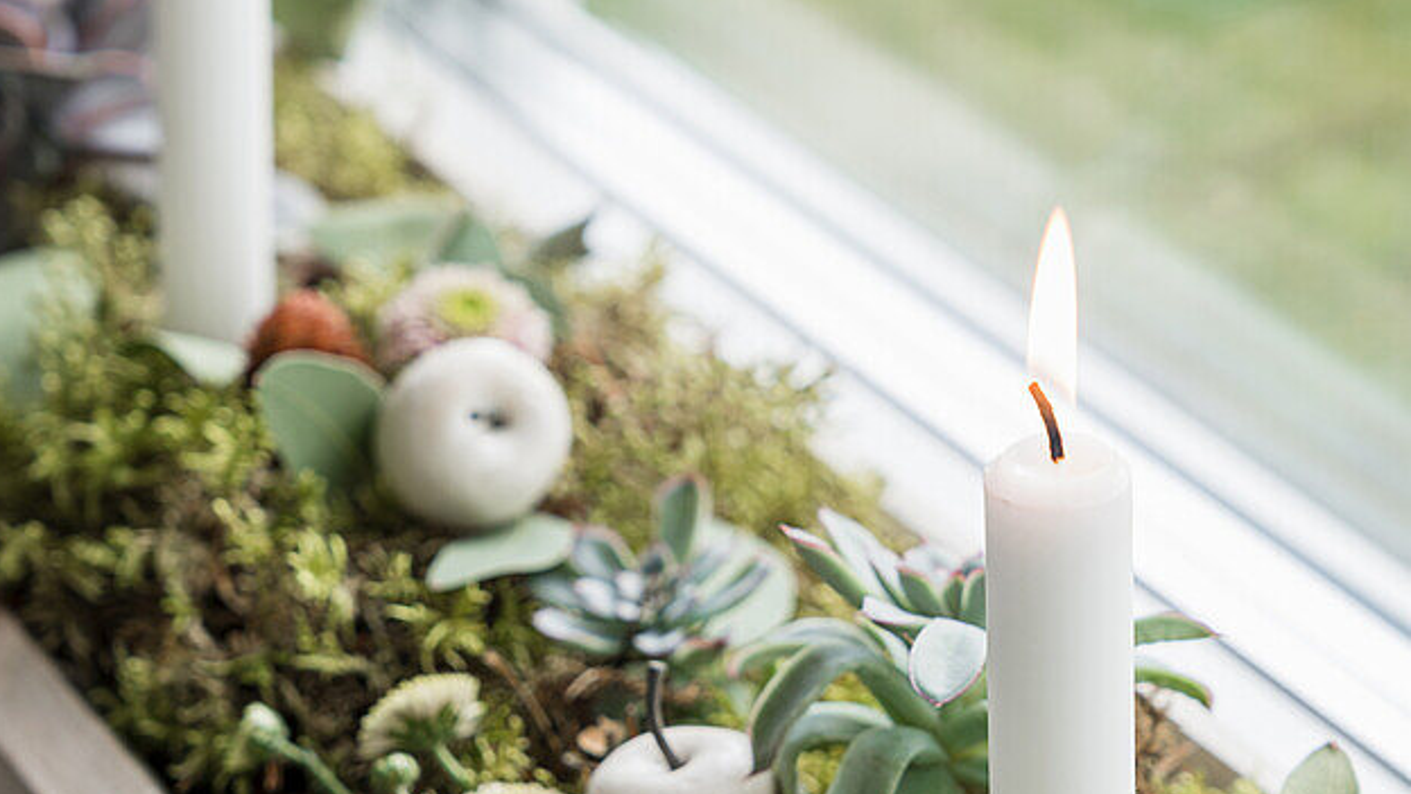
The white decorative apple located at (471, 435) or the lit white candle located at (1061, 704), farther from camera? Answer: The white decorative apple
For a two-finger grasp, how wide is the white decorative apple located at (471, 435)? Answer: 3.8 centimeters
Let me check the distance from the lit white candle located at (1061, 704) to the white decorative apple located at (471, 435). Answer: 19.2 centimeters
